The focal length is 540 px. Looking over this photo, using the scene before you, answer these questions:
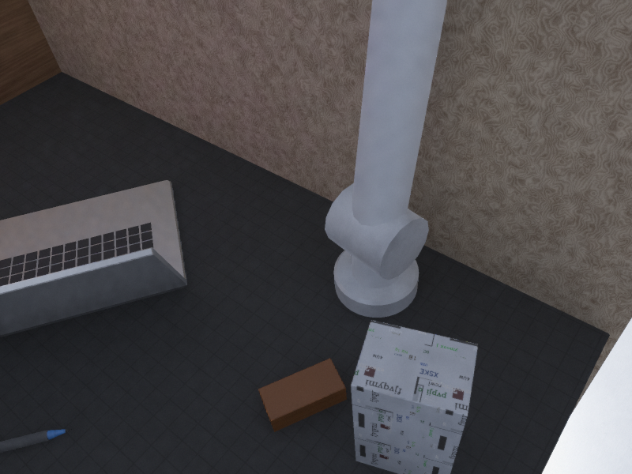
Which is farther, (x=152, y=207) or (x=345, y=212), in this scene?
(x=152, y=207)

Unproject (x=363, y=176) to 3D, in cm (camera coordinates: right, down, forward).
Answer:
(5.1, -6.5, 57.7)

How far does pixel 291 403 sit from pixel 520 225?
0.336m

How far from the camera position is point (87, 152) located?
3.245 feet

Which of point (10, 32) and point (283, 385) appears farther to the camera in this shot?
point (10, 32)

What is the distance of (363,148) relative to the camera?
0.558 meters

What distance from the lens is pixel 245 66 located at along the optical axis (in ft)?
2.545

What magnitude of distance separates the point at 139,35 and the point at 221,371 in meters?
0.585

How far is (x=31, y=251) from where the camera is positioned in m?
0.812

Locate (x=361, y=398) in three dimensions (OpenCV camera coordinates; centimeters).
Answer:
(3.9, 13.9, 46.2)

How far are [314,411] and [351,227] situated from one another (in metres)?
0.214

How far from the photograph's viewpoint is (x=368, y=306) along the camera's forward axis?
67.9 cm

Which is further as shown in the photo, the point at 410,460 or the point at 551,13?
the point at 410,460

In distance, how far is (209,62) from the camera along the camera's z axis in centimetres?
82.3

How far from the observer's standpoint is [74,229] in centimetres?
83.7

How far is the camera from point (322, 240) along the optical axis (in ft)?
2.613

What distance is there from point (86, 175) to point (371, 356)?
689 millimetres
